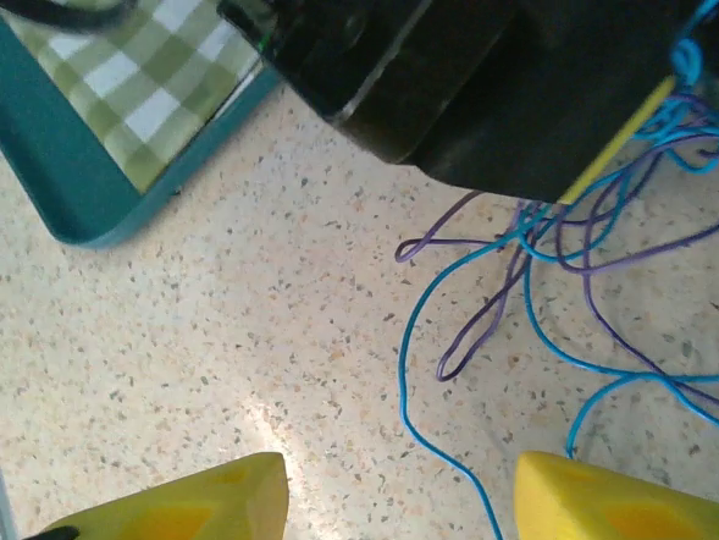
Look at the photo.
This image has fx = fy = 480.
1. If you counted objects on each side of the photo's vertical midline, which side's count, right or left, would include the teal tray seen at (73,196)? Return JSON.
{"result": "left"}
2. Pushing the green checked cloth seen at (134,73) rightward: does that bring it nearer the image centre? Return JSON.
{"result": "yes"}
3. Imagine wiping the image blank with a sideways stroke beginning at the left border. Does the green checked cloth seen at (134,73) vanish ahead of the centre point? Return JSON.
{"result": "yes"}
